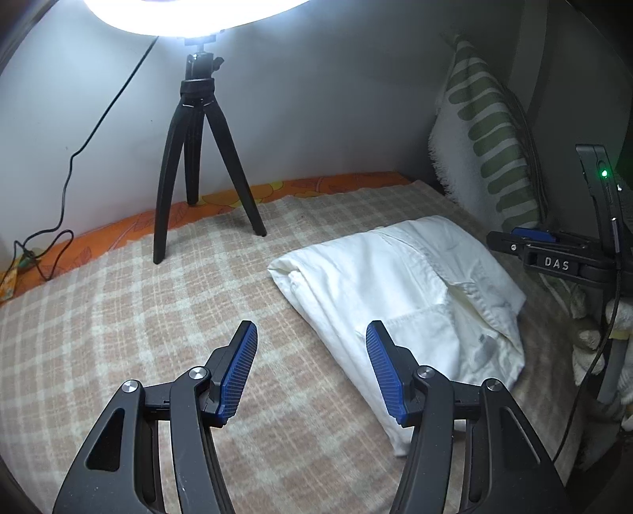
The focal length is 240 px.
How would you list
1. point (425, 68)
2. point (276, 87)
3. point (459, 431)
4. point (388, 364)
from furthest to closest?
point (425, 68) > point (276, 87) > point (459, 431) > point (388, 364)

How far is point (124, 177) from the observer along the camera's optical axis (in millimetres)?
230

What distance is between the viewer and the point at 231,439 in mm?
122

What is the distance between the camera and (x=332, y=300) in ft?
0.560

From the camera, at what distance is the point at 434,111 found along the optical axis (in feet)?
1.471

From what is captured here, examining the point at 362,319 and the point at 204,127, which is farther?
the point at 204,127

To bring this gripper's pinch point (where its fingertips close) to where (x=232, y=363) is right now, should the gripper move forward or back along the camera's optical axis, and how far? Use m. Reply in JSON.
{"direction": "back", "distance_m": 0.050}

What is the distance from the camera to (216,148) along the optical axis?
0.948ft

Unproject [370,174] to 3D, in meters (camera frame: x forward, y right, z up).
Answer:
(0.476, 0.120, 0.179)

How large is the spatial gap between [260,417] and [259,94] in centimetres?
35.6

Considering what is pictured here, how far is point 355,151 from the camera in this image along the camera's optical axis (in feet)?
1.404

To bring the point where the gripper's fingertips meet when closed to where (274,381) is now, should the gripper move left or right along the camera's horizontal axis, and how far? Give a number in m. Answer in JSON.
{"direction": "left", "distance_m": 0.028}

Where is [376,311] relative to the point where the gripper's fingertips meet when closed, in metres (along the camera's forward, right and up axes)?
(0.038, 0.046, -0.002)

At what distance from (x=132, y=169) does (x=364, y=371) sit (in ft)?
1.099

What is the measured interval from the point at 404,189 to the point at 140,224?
1.499 ft

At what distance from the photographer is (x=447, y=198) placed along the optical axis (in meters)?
0.461

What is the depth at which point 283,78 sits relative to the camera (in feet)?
0.870

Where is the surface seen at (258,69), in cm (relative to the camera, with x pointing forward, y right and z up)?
(23.7, -7.1, 24.7)

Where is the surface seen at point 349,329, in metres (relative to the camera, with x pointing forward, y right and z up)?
(0.154, 0.024, -0.045)

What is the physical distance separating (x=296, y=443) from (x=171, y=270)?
0.191m

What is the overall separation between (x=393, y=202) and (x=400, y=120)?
0.664 feet

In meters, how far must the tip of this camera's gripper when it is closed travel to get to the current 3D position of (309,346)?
0.065

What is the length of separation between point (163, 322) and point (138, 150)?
21.5 centimetres

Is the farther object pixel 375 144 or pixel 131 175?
pixel 375 144

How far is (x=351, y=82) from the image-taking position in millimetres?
315

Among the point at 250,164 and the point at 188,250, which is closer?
the point at 188,250

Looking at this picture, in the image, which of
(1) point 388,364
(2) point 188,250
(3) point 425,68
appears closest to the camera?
(1) point 388,364
